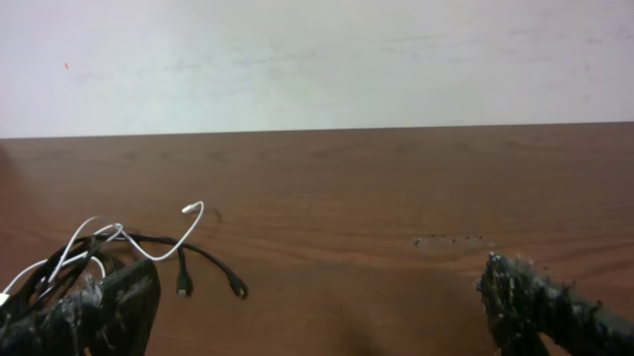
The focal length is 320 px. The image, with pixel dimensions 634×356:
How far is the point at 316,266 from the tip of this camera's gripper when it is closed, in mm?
243

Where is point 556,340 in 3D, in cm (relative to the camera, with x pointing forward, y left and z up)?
(6.7, -5.1, -3.5)

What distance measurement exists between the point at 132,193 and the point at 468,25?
0.584 m

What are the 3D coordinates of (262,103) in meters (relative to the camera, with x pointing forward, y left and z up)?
(0.624, 0.101, 0.142)

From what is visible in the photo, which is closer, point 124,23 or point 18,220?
point 18,220

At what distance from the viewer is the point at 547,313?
0.225 ft

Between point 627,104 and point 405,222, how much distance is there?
42.9 centimetres

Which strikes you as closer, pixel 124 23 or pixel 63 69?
pixel 124 23

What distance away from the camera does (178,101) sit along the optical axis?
0.664m

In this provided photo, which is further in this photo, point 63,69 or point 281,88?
point 63,69

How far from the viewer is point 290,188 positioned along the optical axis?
0.461 meters

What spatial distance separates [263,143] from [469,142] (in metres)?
0.354

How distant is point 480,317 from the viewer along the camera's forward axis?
26.0 cm

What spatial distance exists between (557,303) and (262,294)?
10.94 inches

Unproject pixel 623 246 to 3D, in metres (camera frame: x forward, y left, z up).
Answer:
(0.300, -0.291, -0.066)

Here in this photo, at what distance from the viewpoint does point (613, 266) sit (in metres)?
0.283

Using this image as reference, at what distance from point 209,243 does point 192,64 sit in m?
0.392

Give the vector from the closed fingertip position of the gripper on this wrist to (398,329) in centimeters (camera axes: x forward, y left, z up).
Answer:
(16.6, -6.9, -9.1)

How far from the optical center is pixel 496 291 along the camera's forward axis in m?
0.087

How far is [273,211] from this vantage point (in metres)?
0.420

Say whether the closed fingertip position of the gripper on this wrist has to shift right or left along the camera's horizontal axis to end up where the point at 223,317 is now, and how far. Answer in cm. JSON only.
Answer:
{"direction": "left", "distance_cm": 8.3}

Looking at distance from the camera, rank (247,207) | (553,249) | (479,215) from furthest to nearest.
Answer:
(247,207) → (479,215) → (553,249)

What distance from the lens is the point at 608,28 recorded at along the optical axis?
1.472ft

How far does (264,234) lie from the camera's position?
15.12 inches

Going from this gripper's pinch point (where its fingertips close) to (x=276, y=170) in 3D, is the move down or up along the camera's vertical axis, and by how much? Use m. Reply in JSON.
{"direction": "up", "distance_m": 0.044}

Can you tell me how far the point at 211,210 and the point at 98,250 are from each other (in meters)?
0.141

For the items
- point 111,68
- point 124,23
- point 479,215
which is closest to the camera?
point 479,215
